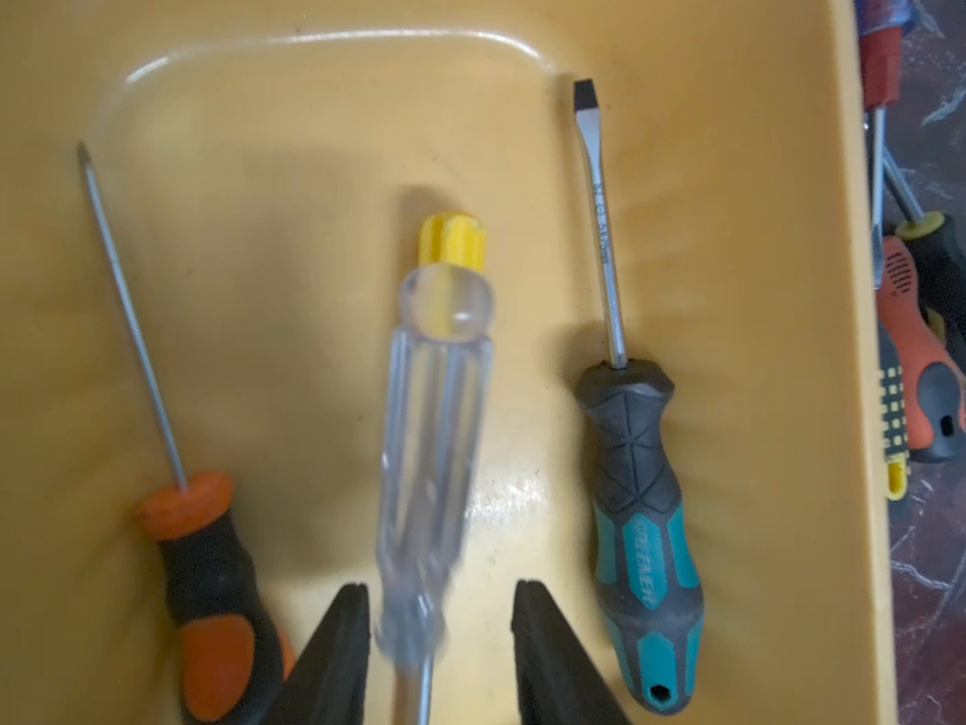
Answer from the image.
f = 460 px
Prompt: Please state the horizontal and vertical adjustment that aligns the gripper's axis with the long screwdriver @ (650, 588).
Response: right: 5.9 cm and down: 2.9 cm

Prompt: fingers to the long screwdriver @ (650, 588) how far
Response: 7.0 cm

